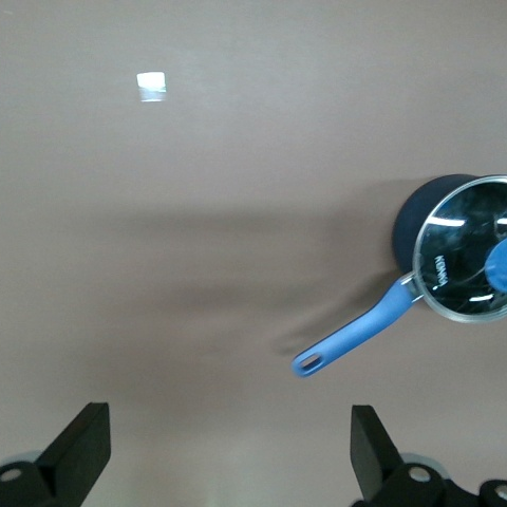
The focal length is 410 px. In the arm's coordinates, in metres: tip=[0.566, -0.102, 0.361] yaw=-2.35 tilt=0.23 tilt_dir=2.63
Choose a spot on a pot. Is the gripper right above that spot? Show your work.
Pot: at (476, 248)
Going straight down, the gripper lands at: (230, 218)
Error right in the picture ≈ 0.264 m
Error up in the picture ≈ -0.020 m
Picture right, in the arm's axes = (cos(yaw), sin(yaw)) = (cos(-2.35), sin(-2.35)) = (-0.703, -0.711)
Picture up, in the arm's axes = (-sin(yaw), cos(yaw)) = (0.711, -0.703)
Move = error right × picture right + error up × picture up = 0.264 × (-0.703, -0.711) + (-0.020) × (0.711, -0.703) = (-0.200, -0.174) m
Goal = tip + move = (0.566, -0.102) + (-0.200, -0.174) = (0.366, -0.276) m
Length of the move = √((-0.200)² + (-0.174)²) = 0.265 m
Lined up (within 0.02 m)? 0.265 ≥ 0.02, so no
